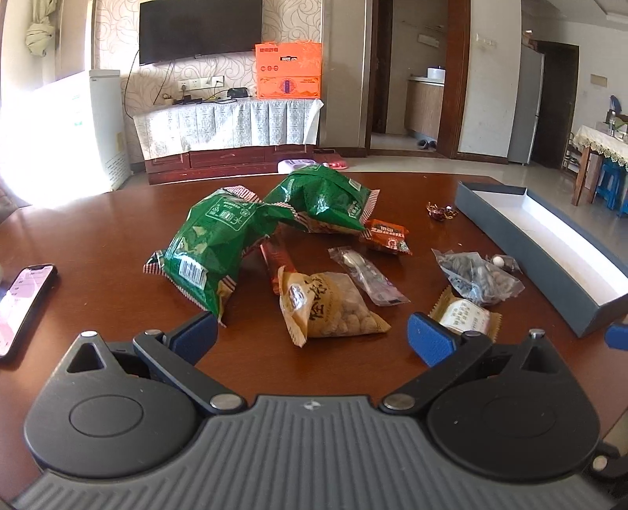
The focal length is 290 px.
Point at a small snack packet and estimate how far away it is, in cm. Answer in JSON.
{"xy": [382, 236], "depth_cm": 30.4}
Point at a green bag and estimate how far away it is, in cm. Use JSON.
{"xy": [328, 201], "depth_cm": 30.9}
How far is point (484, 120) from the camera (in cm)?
238.2
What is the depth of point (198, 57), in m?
1.68
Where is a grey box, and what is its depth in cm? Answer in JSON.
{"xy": [482, 213], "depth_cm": 36.4}
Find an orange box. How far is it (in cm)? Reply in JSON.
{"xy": [289, 68], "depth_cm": 152.4}
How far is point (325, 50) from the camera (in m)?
1.82
